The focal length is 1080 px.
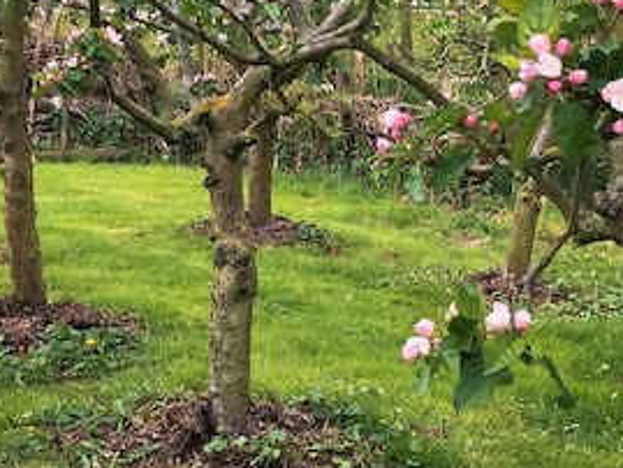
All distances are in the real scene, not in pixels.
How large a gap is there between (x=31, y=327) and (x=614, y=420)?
10.5ft

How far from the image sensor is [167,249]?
933cm

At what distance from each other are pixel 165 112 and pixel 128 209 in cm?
684

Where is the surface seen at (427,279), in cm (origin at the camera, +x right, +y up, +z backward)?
(88, -35, -834)

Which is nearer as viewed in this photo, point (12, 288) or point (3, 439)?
point (3, 439)

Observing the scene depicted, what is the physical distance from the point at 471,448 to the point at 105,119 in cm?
1452

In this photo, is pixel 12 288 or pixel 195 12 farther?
pixel 12 288

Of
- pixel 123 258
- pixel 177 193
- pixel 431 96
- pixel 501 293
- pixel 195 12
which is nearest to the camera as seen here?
pixel 431 96

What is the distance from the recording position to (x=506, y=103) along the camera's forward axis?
64.7 inches

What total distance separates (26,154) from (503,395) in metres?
3.11

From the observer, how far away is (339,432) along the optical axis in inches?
175

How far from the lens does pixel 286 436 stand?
4.23 m

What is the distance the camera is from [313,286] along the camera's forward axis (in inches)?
312

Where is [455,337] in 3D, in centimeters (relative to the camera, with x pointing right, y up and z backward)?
(21, -15, -158)

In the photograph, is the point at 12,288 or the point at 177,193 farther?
the point at 177,193

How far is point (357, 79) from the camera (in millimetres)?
14599

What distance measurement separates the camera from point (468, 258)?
9370 mm

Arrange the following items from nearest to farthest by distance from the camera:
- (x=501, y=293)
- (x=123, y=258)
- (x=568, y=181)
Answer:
(x=568, y=181)
(x=501, y=293)
(x=123, y=258)

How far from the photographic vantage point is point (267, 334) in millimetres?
6436

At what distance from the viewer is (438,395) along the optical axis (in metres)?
5.36

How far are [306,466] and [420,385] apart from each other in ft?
8.18

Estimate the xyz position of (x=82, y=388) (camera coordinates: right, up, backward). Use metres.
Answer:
(-1.13, -0.76, -5.23)

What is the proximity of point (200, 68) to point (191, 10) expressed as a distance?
12.6 m
